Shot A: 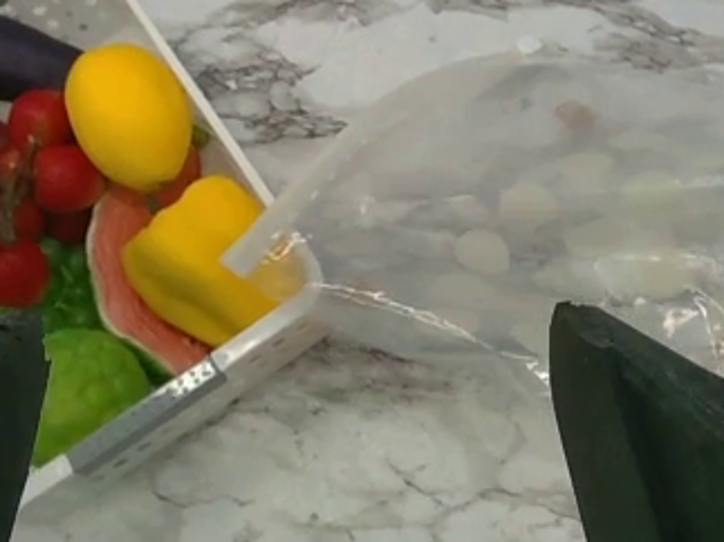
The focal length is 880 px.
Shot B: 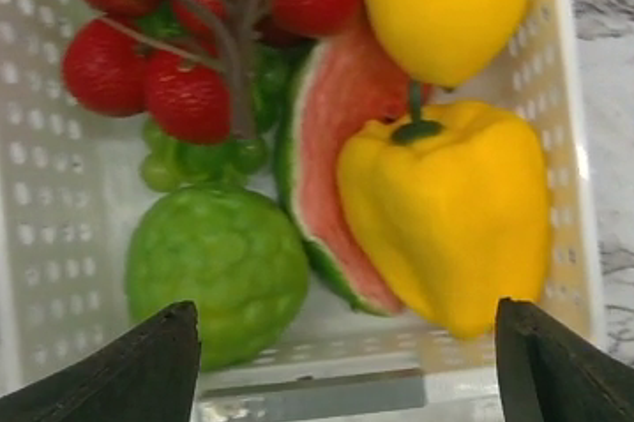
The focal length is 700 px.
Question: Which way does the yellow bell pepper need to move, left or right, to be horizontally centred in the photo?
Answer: Left.

